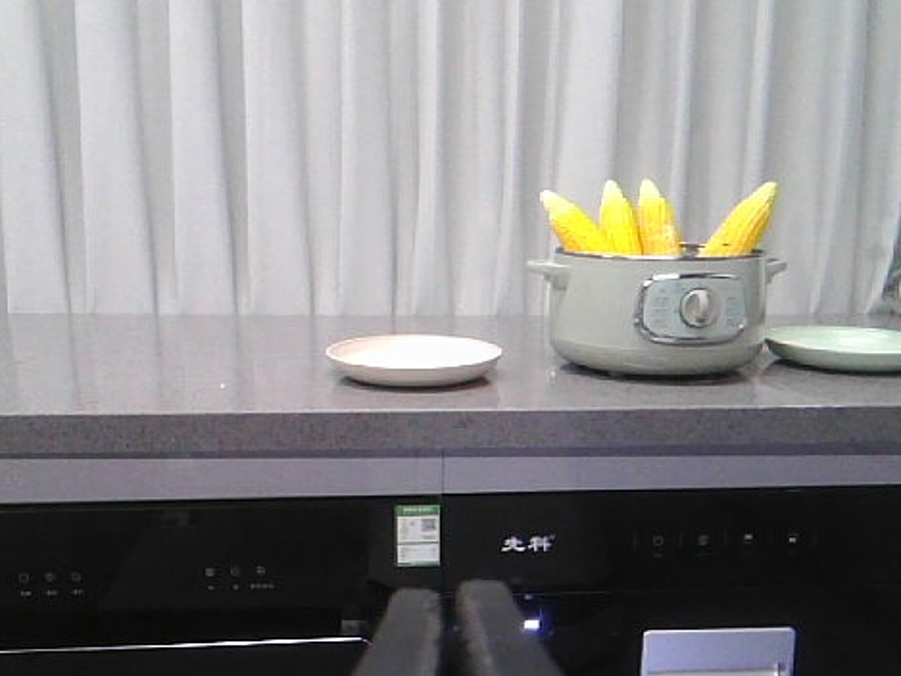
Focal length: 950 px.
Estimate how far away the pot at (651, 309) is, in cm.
102.1
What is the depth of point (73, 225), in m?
1.465
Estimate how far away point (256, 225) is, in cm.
146.0
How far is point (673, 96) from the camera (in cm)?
145.8
